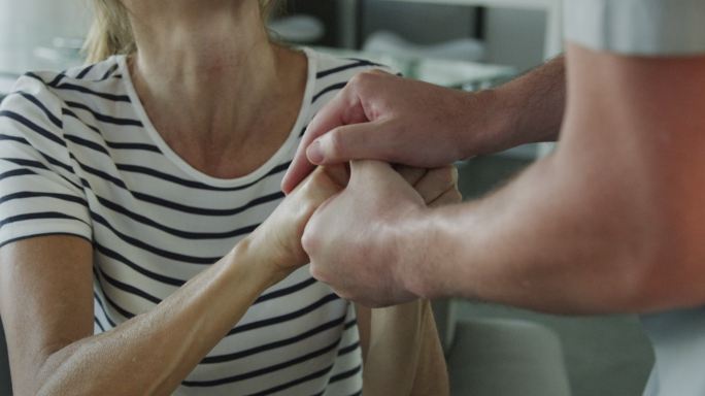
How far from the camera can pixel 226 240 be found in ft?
4.21

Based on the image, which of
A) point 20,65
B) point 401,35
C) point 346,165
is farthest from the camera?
point 401,35

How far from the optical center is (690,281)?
617 mm

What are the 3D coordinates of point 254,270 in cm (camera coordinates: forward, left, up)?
(101, 10, -7)

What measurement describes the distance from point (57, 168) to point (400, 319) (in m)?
0.46

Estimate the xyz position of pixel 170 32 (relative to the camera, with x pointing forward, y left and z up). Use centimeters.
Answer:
(125, 23, 21)

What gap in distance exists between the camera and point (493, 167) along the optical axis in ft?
14.9

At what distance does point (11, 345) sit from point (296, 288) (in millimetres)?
363

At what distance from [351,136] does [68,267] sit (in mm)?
379

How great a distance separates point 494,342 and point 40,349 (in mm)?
820

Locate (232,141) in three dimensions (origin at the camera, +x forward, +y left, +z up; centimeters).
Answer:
(131, 16, 8)

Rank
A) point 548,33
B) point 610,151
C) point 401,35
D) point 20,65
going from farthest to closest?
point 401,35 → point 548,33 → point 20,65 → point 610,151

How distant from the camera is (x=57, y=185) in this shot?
1.18 m

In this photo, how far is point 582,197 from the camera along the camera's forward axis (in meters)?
0.62

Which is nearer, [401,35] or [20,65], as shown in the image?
[20,65]

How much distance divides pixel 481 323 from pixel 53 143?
0.84 metres

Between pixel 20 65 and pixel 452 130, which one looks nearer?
pixel 452 130

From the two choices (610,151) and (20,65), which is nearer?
(610,151)

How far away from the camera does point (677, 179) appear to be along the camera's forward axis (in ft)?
1.95

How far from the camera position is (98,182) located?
1.25 meters

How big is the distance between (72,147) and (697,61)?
854mm

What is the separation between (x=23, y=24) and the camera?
342cm

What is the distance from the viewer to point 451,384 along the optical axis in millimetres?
1441
